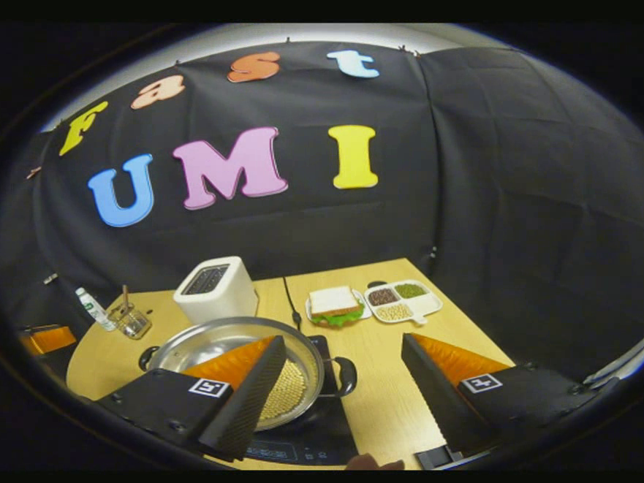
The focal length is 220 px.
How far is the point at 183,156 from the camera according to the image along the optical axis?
54.0 centimetres

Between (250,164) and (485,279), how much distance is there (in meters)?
0.918

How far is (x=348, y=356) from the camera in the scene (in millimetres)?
338

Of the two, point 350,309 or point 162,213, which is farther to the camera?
point 162,213

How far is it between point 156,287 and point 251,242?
1.710ft

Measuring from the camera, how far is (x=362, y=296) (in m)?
0.521

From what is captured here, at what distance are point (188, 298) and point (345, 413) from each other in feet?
1.150

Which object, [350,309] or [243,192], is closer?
[350,309]

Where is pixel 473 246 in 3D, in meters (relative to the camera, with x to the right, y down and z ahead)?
(0.552, 0.005, 0.672)

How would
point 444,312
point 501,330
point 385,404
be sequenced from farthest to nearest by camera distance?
point 501,330
point 444,312
point 385,404

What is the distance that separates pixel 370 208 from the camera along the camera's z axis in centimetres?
72.1

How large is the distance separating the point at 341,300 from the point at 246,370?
0.362 meters

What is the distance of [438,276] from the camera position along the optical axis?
85.1 cm

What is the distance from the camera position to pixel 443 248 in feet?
2.628

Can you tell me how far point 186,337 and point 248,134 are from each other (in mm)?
618

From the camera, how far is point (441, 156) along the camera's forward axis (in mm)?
671

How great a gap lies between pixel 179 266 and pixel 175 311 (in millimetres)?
215

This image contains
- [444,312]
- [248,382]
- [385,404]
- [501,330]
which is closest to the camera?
[248,382]

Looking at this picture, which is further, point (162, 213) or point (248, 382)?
point (162, 213)

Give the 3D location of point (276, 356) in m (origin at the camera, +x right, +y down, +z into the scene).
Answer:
(-0.031, 0.081, 0.120)

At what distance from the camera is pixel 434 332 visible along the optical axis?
35.5 centimetres

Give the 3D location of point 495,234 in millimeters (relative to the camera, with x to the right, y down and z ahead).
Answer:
(588, -50, 574)

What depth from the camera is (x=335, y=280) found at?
2.033 ft
